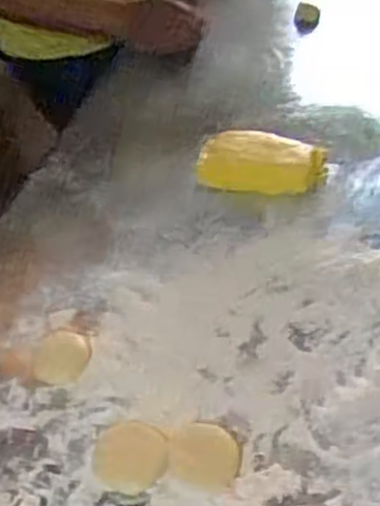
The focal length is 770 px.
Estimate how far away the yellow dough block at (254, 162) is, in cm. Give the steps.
Endpoints: (198, 156), (326, 169)
True span ≈ 15.3 cm
Span in the image = √((326 - 198)² + (169 - 156)²) = 129 px
Depth = focal length · true span / span in the image = 770 · 15.3 / 129 = 91.3 cm
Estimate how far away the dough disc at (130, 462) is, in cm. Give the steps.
Endpoints: (92, 457), (168, 457)
True span ≈ 6.6 cm
Span in the image = 168 - 92 = 76 px
Depth = focal length · true span / span in the image = 770 · 6.6 / 76 = 66.9 cm
